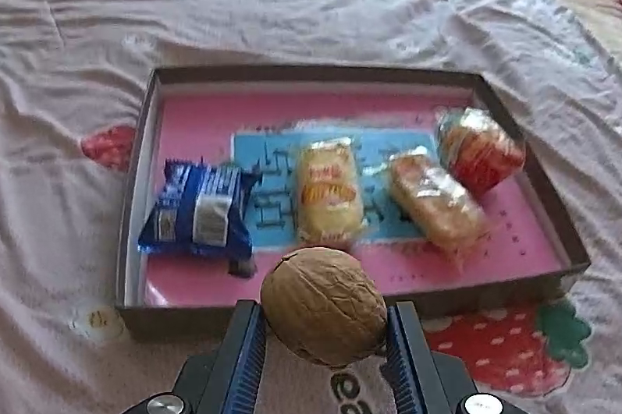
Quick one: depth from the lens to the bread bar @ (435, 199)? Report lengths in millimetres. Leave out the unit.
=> 325
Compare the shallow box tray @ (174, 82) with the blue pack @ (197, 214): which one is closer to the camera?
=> blue pack
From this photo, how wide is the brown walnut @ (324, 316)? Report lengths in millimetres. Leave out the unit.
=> 28
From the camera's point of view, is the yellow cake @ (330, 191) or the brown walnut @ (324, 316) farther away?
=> yellow cake
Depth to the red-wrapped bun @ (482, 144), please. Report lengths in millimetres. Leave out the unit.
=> 341
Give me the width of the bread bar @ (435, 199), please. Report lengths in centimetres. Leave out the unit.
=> 4.3
